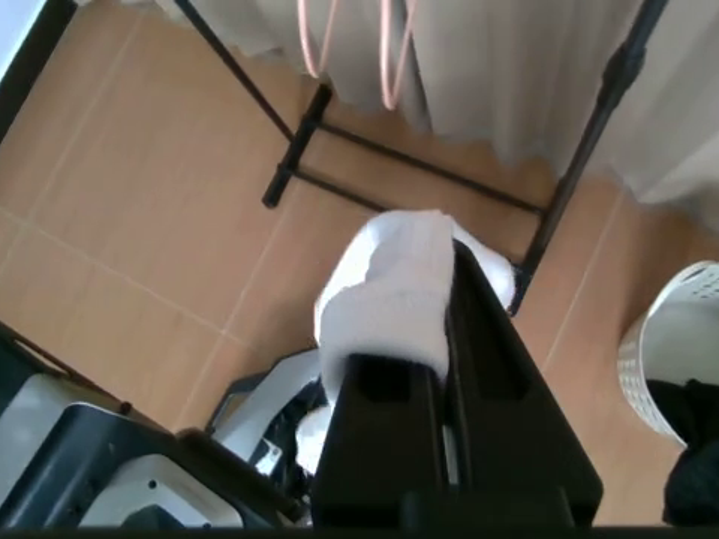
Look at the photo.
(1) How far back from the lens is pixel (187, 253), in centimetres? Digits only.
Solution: 149.5
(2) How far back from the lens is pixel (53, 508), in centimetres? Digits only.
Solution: 45.0
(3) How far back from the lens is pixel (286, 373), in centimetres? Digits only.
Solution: 108.7
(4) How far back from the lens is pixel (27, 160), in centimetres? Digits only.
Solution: 170.5
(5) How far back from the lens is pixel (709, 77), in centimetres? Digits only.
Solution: 74.5
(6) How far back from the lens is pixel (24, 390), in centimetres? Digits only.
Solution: 46.1
